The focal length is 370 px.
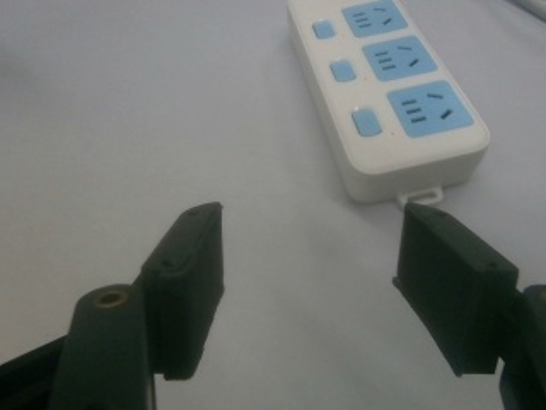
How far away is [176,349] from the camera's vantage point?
0.073 meters

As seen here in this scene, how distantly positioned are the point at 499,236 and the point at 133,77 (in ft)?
0.854

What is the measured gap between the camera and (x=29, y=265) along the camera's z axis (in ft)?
0.661

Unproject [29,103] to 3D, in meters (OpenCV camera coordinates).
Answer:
(-0.179, -0.075, 0.274)

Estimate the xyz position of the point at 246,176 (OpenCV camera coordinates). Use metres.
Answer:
(-0.015, -0.016, 0.217)

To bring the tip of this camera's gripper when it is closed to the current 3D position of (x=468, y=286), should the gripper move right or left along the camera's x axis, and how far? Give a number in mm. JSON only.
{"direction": "right", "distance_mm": 27}

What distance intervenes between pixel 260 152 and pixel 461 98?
0.114 m

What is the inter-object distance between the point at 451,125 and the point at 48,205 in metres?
0.229

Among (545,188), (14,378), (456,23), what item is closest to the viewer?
(14,378)

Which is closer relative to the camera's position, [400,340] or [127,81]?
[400,340]

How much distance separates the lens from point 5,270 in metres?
0.202

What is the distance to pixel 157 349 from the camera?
0.073m

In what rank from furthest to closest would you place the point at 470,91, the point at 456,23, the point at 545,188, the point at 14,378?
1. the point at 456,23
2. the point at 470,91
3. the point at 545,188
4. the point at 14,378

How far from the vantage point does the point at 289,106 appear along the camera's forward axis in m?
0.243

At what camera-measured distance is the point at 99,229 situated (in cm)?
20.9

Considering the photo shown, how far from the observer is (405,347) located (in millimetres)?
159

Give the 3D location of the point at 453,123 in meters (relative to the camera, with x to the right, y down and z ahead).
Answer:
(0.089, -0.040, 0.182)

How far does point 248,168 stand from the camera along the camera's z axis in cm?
22.0

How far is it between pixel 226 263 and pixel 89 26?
0.263 metres

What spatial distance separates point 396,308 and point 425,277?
91mm

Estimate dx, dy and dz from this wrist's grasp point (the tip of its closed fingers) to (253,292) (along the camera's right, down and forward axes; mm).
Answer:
(-20, 36, 68)

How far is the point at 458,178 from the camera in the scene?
0.188 m

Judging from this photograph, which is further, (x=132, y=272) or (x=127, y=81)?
(x=127, y=81)

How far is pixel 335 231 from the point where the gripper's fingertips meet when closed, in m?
0.083

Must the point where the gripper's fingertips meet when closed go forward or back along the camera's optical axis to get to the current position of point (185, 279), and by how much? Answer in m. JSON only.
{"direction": "back", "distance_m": 0.042}

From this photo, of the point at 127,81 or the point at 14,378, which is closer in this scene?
the point at 14,378

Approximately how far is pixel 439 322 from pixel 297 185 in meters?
0.136
